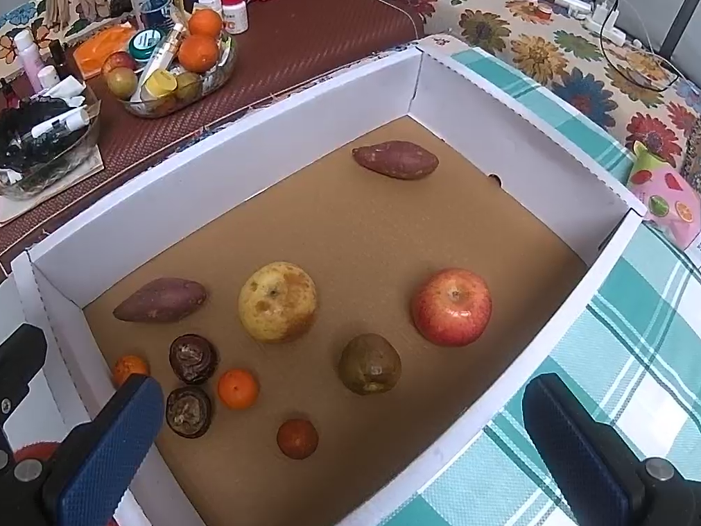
Prompt: The yellow apple at (278, 301) stays put; if you carried the red apple at (451, 307) there, would you move it right or left across the image? Return JSON.
Response: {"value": "left"}

Prompt: can you tell me if the sweet potato at (166, 298) is down or up from the white cardboard box at (570, 194) in the picture? Return JSON.
Response: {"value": "down"}

Prompt: Which way across the photo must the yellow apple at (278, 301) be dragged so that it reaches the sweet potato at (166, 298)? Answer right or left. Return JSON.
Response: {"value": "left"}

Prompt: Which horizontal direction in the frame leads the white cardboard box at (570, 194) to the yellow apple at (278, 301)? Return JSON.
Response: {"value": "left"}

Prompt: in the photo, does the red apple at (451, 307) have to go down or up to get to the white cardboard box at (570, 194)? Return JSON.
Response: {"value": "up"}

